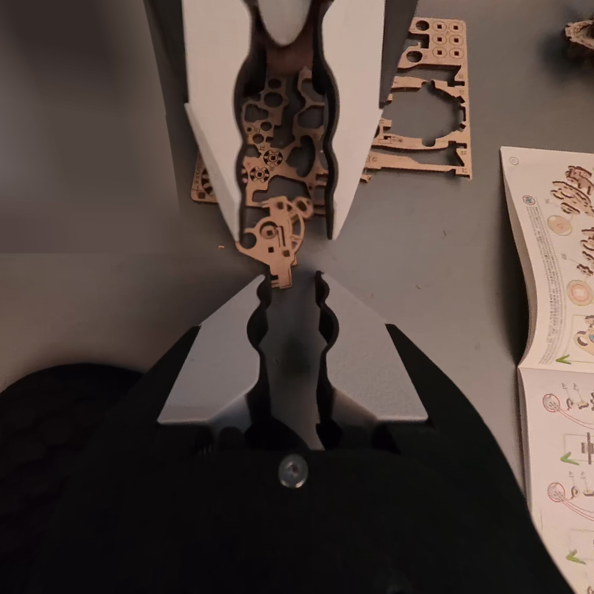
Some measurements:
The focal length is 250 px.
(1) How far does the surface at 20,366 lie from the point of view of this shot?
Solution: The surface at 20,366 is at a depth of 0.144 m.
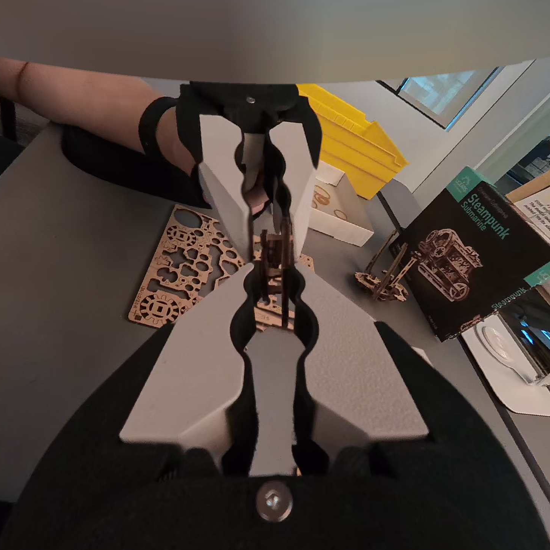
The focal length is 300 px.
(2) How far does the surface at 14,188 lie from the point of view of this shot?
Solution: The surface at 14,188 is at a depth of 0.267 m.
